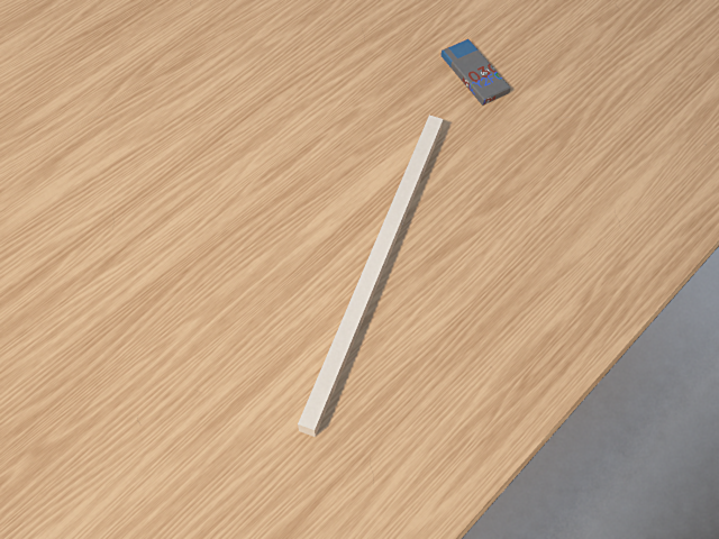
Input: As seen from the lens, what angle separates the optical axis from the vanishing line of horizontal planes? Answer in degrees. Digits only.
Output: 61
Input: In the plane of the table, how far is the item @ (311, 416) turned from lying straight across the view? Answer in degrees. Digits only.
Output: 69
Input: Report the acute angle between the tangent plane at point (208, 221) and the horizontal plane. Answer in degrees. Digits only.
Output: 0
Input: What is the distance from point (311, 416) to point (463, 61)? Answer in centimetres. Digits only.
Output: 27
